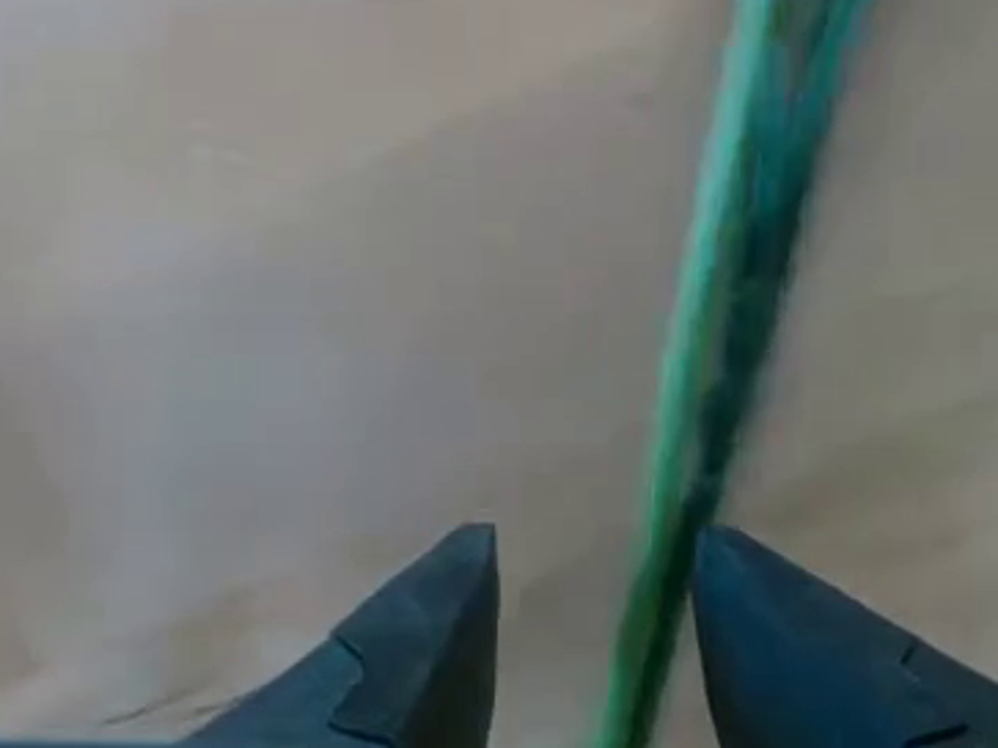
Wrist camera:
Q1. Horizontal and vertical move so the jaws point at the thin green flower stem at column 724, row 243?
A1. 17 millimetres right / 36 millimetres up.

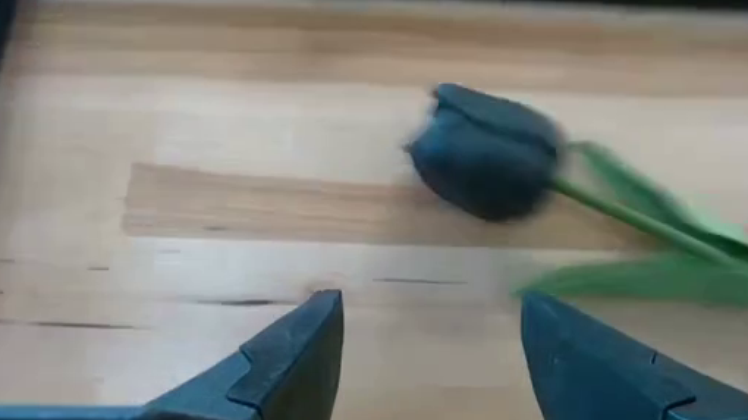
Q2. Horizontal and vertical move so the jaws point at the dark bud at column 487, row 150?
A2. 18 millimetres right / 30 millimetres up.

